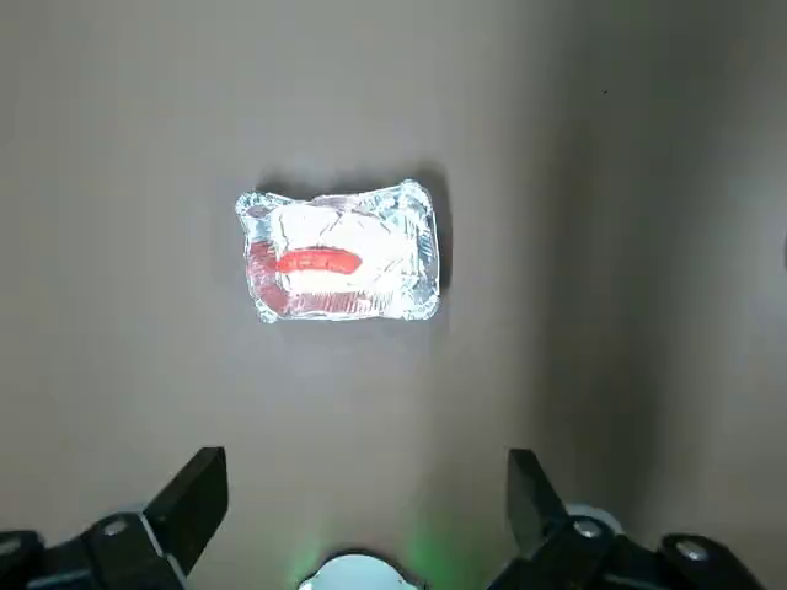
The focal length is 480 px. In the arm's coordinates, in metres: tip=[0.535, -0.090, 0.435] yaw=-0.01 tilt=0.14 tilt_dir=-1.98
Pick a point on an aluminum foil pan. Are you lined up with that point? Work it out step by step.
Aluminum foil pan: at (338, 251)
Spot straight below the gripper: (414, 253)
Gap right in the image ≈ -0.091 m
Gap up in the image ≈ 0.002 m
Image right, in the arm's axes = (cos(yaw), sin(yaw)) = (cos(-0.01), sin(-0.01)) = (1.000, -0.010)
Image up, in the arm's axes = (-sin(yaw), cos(yaw)) = (0.010, 1.000)
Move = gap right × image right + gap up × image up = -0.091 × (1.000, -0.010) + 0.002 × (0.010, 1.000) = (-0.091, 0.003) m
Goal = tip + move = (0.535, -0.090) + (-0.091, 0.003) = (0.444, -0.087) m
Length of the move = √((-0.091)² + 0.003²) = 0.091 m
Lined up (within 0.02 m)? 0.091 ≥ 0.02, so no
